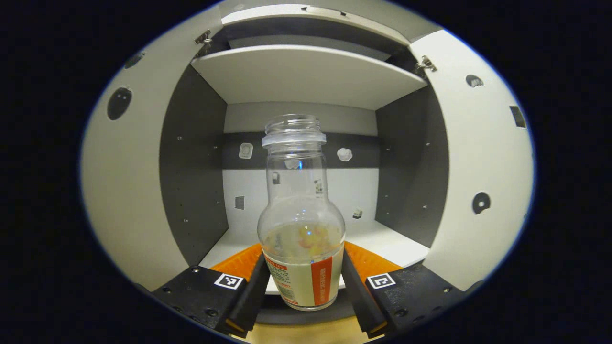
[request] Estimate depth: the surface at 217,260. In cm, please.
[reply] 24 cm.
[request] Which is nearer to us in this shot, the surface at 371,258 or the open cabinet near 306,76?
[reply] The surface at 371,258.
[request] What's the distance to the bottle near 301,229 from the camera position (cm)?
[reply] 9 cm.
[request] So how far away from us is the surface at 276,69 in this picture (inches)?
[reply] 10 in.
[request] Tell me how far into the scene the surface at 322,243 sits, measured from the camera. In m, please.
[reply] 0.09 m.
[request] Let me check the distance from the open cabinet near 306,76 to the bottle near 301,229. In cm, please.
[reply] 35 cm.
